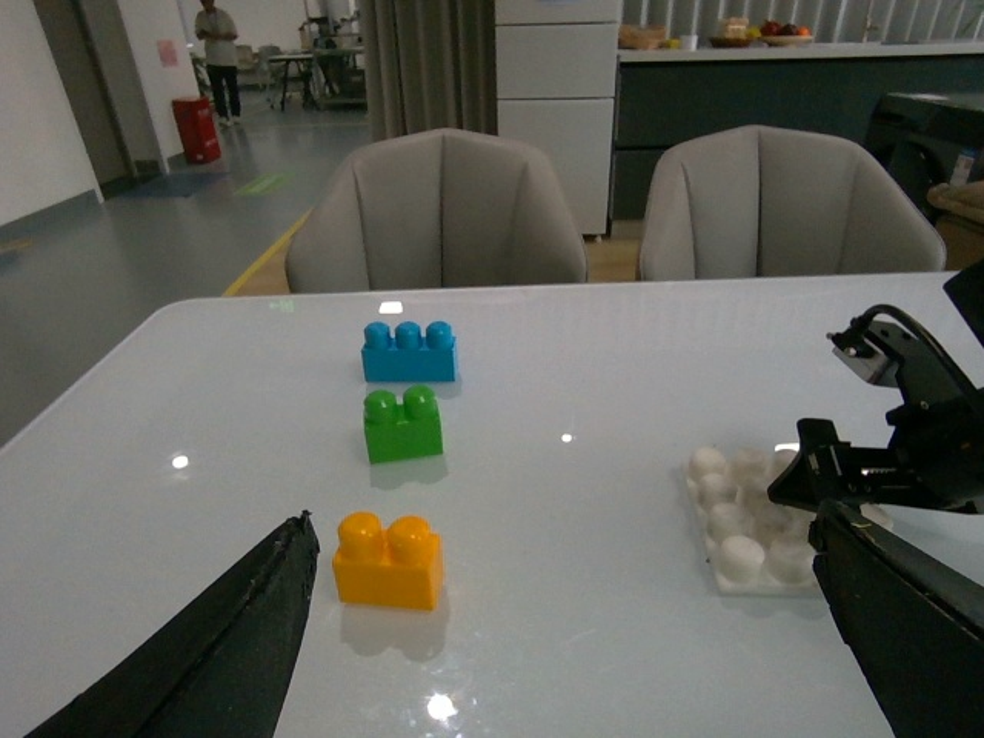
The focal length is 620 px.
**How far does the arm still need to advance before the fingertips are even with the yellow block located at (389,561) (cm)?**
roughly 19.6 centimetres

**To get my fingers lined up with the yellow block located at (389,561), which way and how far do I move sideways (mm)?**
left 72 millimetres

